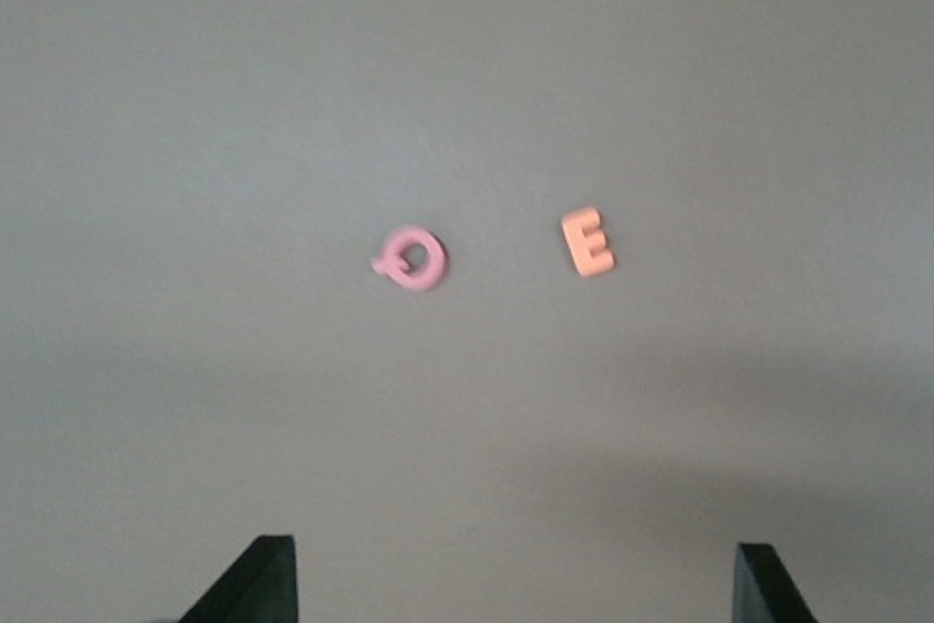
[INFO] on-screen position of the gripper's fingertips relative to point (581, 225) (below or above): below
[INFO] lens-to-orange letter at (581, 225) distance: 400 millimetres
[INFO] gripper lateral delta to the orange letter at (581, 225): 20 millimetres to the right
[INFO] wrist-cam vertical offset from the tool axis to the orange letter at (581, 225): 79 millimetres up
